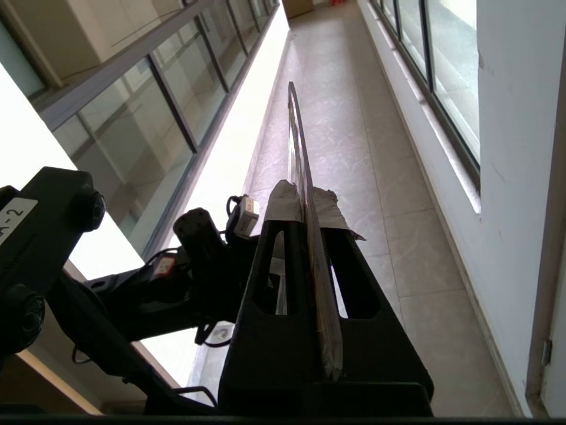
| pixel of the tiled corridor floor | (349, 118) |
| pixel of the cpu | Can't see any cpu |
